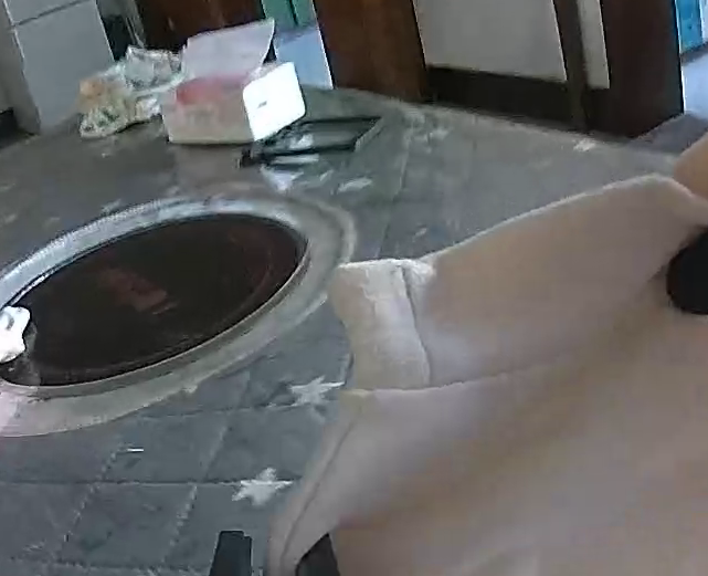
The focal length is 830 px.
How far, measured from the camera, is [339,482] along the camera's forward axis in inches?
6.36

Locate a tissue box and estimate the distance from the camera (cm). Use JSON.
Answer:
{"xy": [235, 102], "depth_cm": 76.2}

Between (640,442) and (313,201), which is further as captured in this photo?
(313,201)

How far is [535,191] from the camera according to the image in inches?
22.35

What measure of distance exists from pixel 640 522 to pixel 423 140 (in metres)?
0.549

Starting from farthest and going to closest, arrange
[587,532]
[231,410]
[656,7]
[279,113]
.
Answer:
[656,7] > [279,113] > [231,410] > [587,532]

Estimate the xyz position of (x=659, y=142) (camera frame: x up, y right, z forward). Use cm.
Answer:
(44.9, 92.9, 234.7)

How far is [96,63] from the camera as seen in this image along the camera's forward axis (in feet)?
13.125

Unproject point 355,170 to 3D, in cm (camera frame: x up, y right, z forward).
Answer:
(9.6, 0.2, 67.1)

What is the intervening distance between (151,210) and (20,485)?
1.176 feet

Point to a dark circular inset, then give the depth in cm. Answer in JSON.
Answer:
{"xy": [158, 295], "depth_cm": 55.0}

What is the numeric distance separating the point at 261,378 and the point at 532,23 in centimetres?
233.2

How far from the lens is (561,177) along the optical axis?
58.2cm

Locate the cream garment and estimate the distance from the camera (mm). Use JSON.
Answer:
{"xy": [655, 417], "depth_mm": 190}

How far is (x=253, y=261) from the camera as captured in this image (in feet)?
1.852

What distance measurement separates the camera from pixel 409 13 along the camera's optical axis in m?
2.895

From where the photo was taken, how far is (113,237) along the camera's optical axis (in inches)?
25.99

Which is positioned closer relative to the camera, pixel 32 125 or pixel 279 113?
pixel 279 113

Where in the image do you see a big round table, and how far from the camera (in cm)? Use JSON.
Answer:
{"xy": [70, 461], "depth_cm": 39.4}

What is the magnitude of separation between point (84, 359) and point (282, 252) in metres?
0.154

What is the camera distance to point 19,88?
3.885 m
